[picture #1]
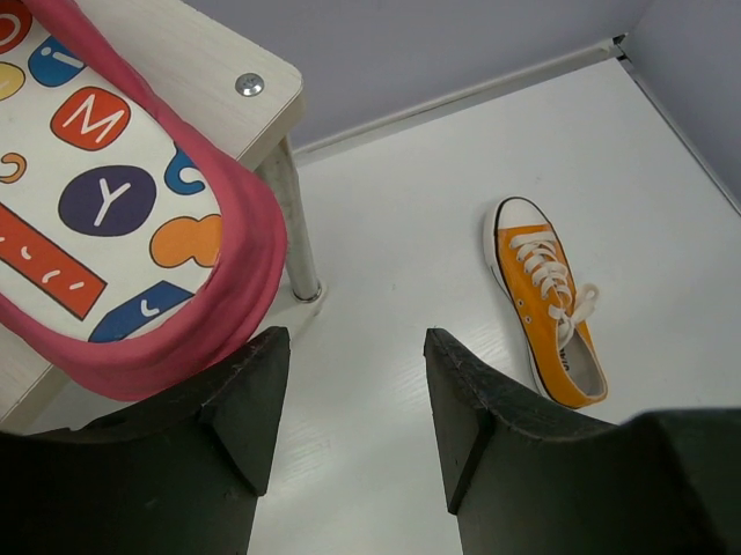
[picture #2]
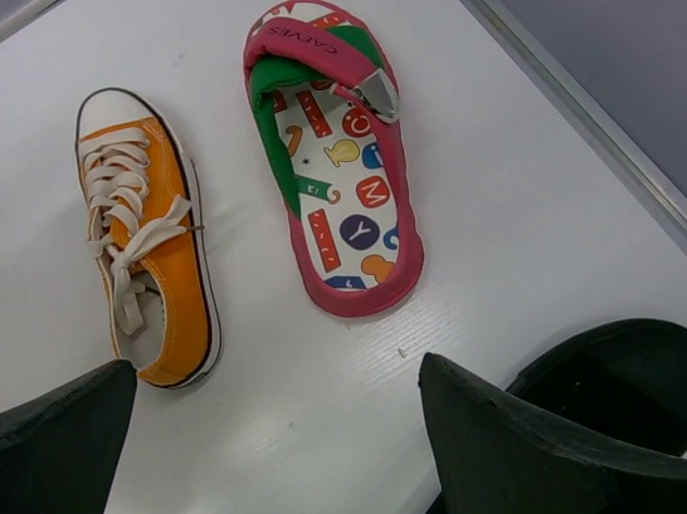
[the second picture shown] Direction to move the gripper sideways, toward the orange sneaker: left.
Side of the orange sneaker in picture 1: right.
